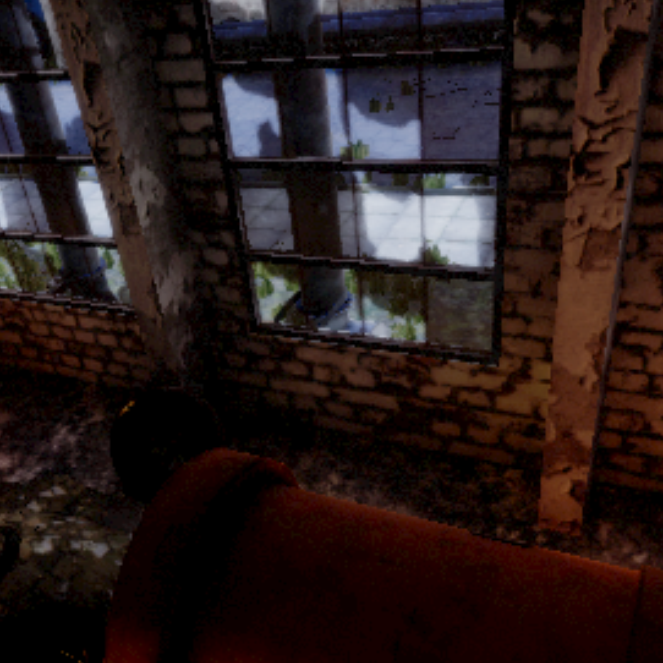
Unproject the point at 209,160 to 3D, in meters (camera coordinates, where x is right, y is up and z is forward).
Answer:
(-1.35, 1.78, 8.36)

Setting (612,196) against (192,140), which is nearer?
(612,196)

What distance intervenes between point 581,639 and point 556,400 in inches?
117

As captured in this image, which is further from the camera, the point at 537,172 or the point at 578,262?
the point at 537,172

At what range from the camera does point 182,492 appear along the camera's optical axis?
5700 mm

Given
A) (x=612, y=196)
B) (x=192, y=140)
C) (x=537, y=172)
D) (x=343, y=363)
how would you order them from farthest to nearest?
(x=343, y=363), (x=192, y=140), (x=537, y=172), (x=612, y=196)

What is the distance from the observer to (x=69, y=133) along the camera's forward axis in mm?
23853

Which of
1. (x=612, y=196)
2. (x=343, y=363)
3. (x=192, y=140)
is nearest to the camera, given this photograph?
(x=612, y=196)

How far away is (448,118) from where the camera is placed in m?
20.4

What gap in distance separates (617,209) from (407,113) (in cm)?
1554

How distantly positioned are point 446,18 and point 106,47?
18.6 m

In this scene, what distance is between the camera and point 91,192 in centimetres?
1931

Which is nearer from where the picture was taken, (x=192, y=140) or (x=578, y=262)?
(x=578, y=262)

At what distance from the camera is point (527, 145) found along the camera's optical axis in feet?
23.4

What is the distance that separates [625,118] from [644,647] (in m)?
3.52

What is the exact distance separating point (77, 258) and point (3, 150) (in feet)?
46.5

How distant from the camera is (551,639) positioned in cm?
471

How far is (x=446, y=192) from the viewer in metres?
16.6

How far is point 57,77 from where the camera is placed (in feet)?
28.1

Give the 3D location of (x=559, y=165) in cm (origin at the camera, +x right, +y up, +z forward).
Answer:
(183, 135, 712)

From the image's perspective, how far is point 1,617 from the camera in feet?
22.8

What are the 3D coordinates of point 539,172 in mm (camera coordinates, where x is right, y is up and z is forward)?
(1699, 1315, 7209)

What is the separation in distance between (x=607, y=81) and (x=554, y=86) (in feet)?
3.17
